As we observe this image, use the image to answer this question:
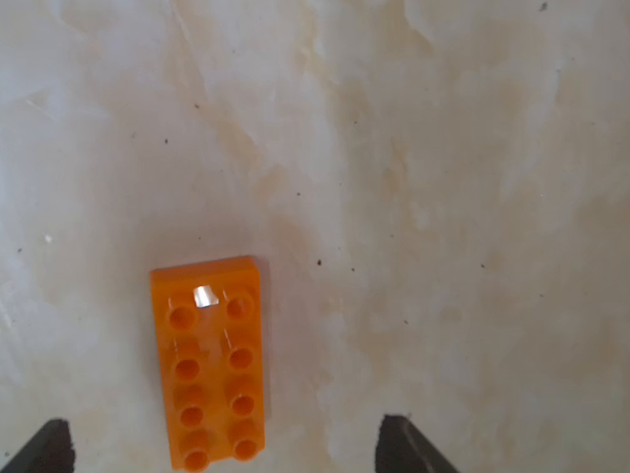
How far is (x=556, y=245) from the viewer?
18.6 cm

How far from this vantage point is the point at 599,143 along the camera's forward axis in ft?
0.577

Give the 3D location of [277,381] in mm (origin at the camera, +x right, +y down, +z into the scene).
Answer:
(-15, 48, 155)

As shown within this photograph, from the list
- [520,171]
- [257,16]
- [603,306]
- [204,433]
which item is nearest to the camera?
[257,16]

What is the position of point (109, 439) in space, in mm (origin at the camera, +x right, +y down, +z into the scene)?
(-70, 64, 135)

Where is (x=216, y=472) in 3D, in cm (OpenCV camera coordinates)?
(-3.8, 8.1, 15.9)

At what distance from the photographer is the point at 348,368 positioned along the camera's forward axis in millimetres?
166

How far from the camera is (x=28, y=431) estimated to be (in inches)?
4.80

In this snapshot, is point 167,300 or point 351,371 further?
point 351,371

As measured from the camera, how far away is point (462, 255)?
0.553 feet

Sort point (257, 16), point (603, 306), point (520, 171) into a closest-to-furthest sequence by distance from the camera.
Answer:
1. point (257, 16)
2. point (520, 171)
3. point (603, 306)

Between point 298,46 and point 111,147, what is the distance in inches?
2.27

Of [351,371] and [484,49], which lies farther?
[351,371]

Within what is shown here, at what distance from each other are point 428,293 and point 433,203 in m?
0.032

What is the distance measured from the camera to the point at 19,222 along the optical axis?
100mm

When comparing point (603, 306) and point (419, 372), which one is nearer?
point (419, 372)

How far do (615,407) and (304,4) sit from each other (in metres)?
0.231

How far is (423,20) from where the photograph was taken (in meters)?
0.130

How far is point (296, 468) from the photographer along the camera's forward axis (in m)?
0.174

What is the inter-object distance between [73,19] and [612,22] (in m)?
0.168

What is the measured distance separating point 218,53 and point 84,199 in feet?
0.172

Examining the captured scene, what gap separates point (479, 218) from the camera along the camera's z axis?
165 mm

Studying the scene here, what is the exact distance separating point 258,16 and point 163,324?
0.083m
